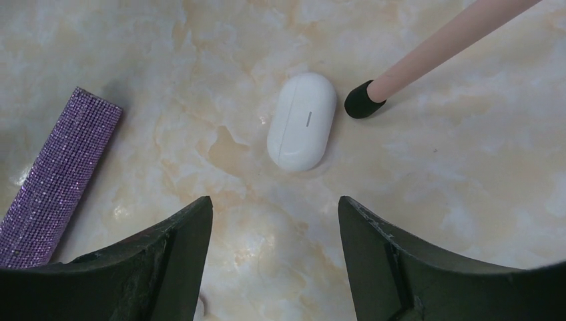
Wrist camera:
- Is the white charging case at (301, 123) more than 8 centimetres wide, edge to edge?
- nope
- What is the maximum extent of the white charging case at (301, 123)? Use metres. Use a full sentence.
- The longest visible dimension of the white charging case at (301, 123) is 0.066 metres.
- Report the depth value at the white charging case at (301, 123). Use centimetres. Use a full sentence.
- The white charging case at (301, 123) is at a depth of 18.3 centimetres.
